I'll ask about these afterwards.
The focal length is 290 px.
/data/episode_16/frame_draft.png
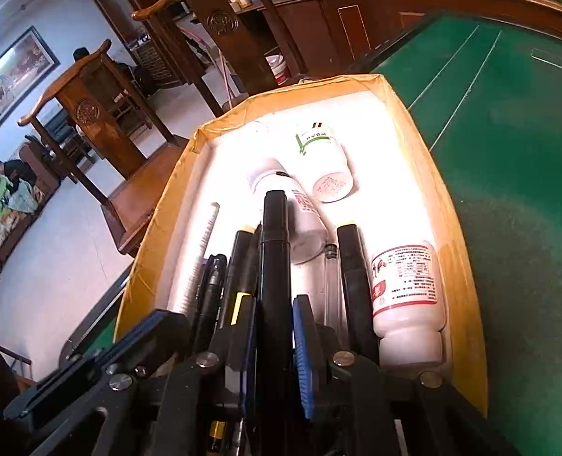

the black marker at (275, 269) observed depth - 12.9 cm
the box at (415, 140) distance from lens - 15.0 cm
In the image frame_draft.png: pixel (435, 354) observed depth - 10.1 cm
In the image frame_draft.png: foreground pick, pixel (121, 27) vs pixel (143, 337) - pixel (143, 337)
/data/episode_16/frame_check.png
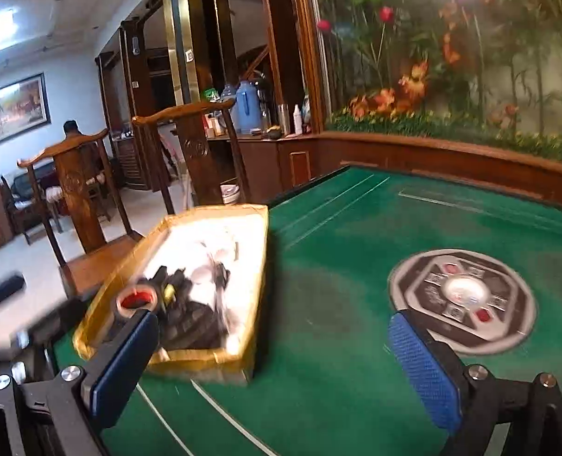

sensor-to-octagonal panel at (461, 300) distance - 27.0 cm
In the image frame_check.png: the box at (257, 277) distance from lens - 28.1 cm
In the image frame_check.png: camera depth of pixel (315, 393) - 20.5 cm
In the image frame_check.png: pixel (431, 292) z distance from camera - 29.3 cm
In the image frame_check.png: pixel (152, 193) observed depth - 362.0 cm
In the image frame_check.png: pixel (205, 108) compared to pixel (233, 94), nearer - pixel (205, 108)
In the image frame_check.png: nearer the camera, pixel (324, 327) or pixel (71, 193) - pixel (324, 327)
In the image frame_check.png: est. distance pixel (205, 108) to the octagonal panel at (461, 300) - 116.1 cm
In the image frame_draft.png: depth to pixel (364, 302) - 14.0 cm
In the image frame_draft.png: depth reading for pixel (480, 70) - 24.5 cm
